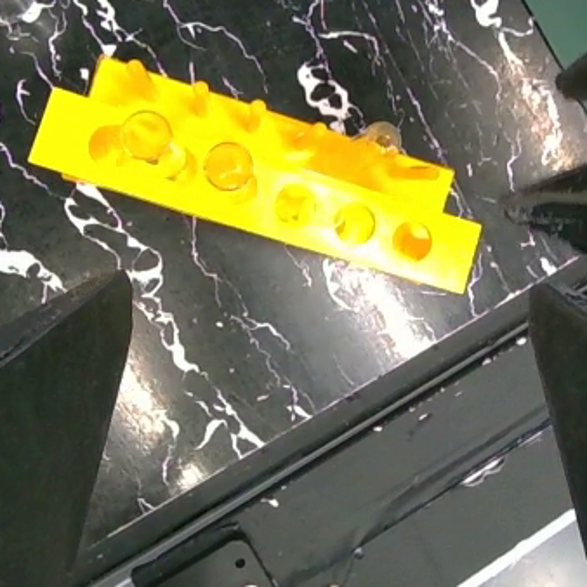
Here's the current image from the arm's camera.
the rack at [256, 172] depth along approach from the fingertips (centimeters) = 15.1
left or right from the gripper to the rack at [256, 172] = left
